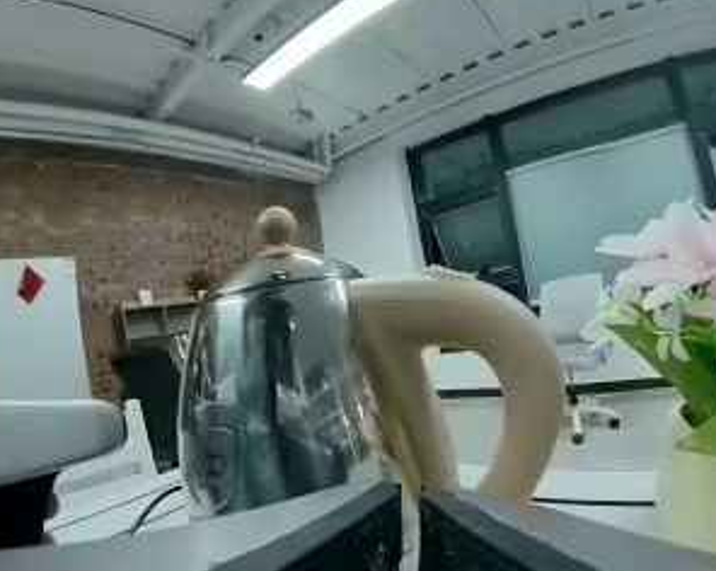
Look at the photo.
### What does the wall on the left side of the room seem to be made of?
It seems to be made of brick.

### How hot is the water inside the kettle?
The photo can't show that, so I can't tell how hot any water is or whether there is any inside.

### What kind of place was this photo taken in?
It looks like an indoor office or workspace with a brick wall and large windows.

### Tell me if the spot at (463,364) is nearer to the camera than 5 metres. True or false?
True.

